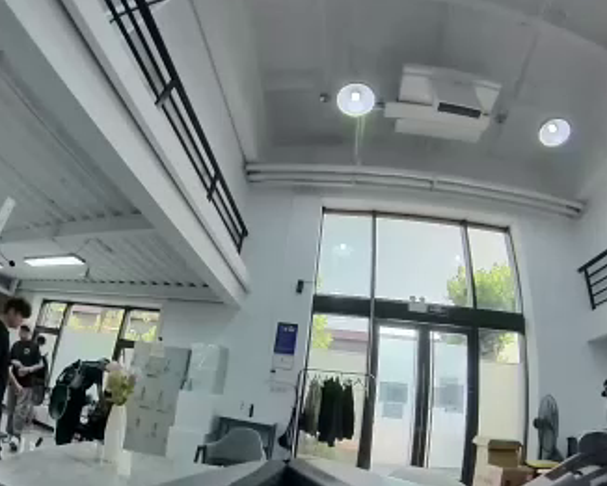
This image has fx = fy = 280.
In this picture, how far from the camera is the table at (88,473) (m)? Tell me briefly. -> The table at (88,473) appears at a camera distance of 0.52 meters.
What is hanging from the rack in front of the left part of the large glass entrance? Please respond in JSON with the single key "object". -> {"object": "clothes"}
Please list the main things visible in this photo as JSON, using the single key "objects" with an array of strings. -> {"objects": ["people", "vase with flowers", "chair", "clothes rack", "clothes", "glass doors", "windows", "cardboard boxes", "fan", "ceiling lights", "black railings", "white table"]}
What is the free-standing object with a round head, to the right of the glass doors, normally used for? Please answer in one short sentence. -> It is normally used to circulate air and cool a room.
